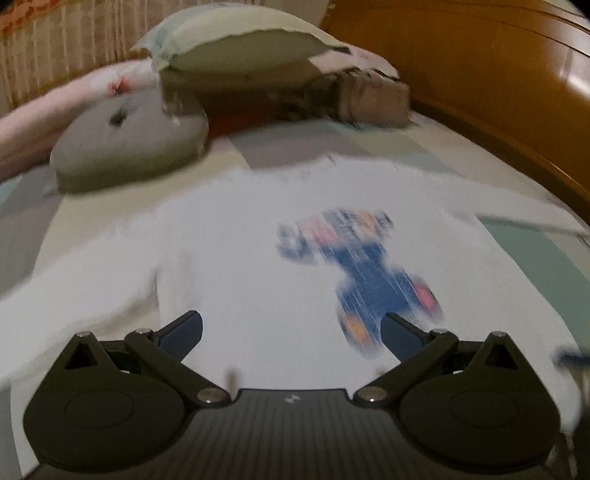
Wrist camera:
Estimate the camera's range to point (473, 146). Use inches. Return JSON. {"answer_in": 25.5}
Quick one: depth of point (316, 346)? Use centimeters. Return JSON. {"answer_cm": 20.5}
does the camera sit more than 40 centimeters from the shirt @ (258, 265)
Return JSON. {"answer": false}
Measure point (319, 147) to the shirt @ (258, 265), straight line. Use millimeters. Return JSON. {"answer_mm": 322}
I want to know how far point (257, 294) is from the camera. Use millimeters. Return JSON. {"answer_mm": 241}
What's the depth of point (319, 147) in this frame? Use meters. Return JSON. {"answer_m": 0.498}
